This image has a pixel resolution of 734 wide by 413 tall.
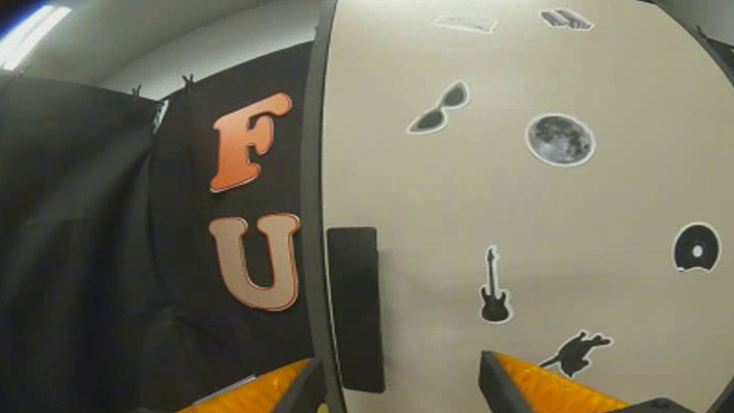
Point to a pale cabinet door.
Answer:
(558, 275)

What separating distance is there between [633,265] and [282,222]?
79.9 centimetres

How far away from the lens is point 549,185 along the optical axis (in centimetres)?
24.0

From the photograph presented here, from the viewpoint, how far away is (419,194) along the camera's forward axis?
0.278m

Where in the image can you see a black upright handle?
(357, 307)

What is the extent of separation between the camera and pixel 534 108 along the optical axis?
251mm

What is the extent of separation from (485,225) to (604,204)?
102 mm

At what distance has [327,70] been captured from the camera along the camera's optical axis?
332 mm

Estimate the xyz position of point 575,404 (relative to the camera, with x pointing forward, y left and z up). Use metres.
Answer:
(0.082, -0.072, -0.077)

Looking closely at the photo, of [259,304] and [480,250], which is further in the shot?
[259,304]

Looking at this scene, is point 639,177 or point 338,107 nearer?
point 639,177

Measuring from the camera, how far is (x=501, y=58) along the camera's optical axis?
26.8 centimetres

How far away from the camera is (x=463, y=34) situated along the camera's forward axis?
0.935 feet

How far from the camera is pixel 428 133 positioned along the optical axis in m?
0.282

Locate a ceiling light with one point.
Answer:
(26, 37)

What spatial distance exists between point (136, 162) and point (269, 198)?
0.617m

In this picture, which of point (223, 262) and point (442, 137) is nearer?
point (442, 137)

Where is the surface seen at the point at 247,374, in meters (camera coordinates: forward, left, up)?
(0.839, 0.368, -0.546)

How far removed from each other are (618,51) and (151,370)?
4.512 feet

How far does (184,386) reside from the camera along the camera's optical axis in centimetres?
84.4
